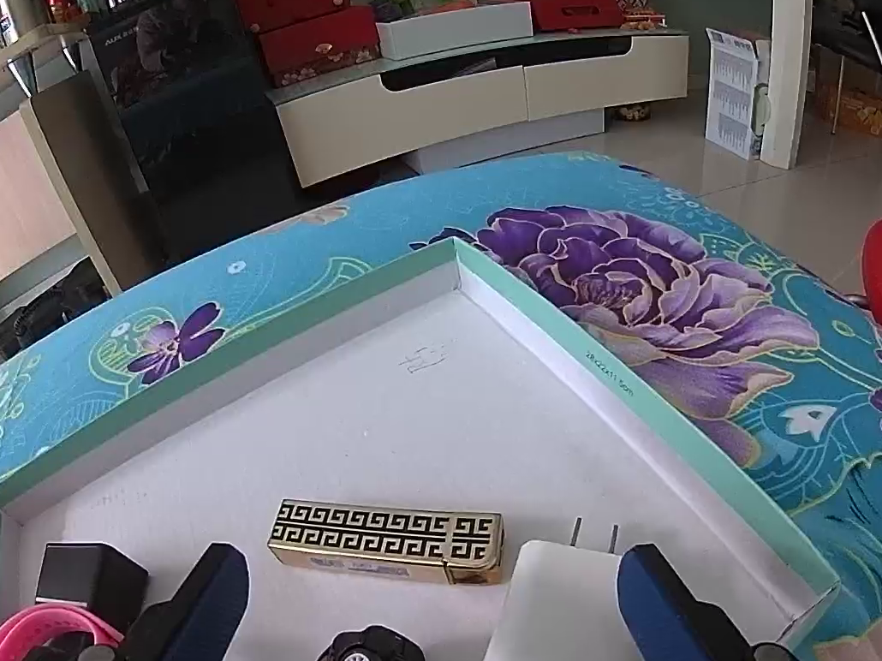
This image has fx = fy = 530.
Input: Where would the pink watch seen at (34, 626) land, top or bottom, once the image is given a quarter-turn clockwise? Format: JSON
Output: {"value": "top"}
Input: If this photo were printed and then turned round through a half circle, which side would the pink watch be on, right or left? Format: JSON
Output: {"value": "right"}
